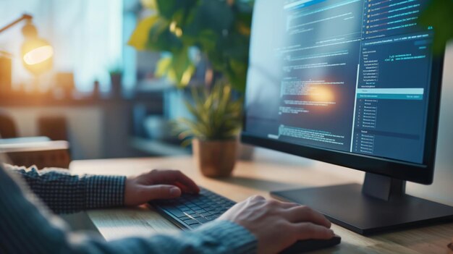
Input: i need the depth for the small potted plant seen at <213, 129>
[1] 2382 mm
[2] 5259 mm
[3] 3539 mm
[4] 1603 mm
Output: 4
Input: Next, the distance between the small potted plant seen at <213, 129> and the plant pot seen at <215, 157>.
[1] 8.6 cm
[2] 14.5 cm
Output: 1
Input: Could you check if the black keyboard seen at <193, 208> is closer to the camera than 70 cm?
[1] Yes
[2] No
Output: 2
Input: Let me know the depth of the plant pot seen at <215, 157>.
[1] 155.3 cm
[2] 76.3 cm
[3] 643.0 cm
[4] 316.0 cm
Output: 1
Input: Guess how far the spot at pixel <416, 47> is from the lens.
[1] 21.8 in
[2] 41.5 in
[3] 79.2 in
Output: 2
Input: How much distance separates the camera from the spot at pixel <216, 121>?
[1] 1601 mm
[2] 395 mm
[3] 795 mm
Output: 1
